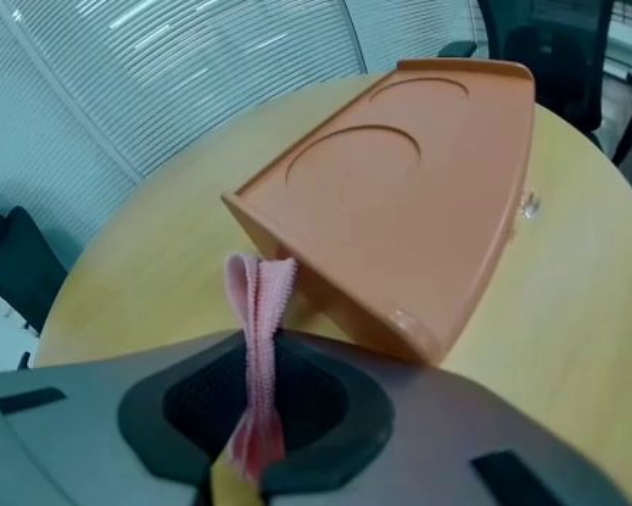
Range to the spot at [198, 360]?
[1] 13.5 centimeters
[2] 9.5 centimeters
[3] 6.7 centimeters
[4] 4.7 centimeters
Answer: 3
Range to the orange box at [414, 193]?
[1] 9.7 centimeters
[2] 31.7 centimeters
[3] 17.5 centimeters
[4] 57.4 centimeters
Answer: 1
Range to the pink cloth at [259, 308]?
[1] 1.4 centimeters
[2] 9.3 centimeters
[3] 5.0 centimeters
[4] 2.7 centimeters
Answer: 2
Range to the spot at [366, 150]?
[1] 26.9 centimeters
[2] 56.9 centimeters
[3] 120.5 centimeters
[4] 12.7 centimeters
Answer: 4
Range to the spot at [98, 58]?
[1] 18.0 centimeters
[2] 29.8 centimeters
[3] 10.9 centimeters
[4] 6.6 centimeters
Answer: 2
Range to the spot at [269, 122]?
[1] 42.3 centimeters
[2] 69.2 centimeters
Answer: 1
